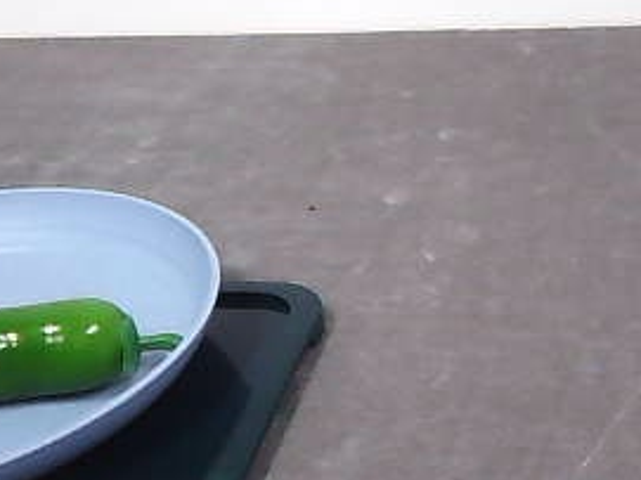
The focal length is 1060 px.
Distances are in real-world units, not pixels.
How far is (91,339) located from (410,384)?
11.1cm

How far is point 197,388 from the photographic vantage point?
15.22 inches

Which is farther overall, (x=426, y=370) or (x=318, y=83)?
(x=318, y=83)

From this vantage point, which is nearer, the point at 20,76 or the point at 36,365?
the point at 36,365

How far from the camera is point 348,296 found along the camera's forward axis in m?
0.445

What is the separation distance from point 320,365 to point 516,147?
0.220m

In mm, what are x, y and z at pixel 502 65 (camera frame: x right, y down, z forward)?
(118, -113, 692)

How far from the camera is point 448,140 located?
584 mm

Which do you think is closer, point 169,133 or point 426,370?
point 426,370

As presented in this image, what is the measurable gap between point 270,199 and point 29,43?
354 millimetres

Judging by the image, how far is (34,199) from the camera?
483 mm

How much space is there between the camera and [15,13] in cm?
82.9

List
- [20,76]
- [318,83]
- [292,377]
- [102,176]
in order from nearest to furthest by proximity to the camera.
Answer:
1. [292,377]
2. [102,176]
3. [318,83]
4. [20,76]

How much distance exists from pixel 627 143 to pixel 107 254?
0.276 metres

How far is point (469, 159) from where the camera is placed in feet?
1.831

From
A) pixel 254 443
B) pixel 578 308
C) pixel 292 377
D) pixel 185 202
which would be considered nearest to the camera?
pixel 254 443

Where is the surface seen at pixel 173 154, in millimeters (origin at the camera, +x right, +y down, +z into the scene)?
(-79, -46, 603)

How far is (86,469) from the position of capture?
350 mm

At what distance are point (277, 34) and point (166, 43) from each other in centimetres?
7.9

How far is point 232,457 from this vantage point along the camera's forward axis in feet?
1.120

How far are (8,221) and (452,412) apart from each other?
0.227 meters

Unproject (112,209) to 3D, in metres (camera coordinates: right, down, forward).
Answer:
(-0.087, -0.012, 0.466)

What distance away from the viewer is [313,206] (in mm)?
527
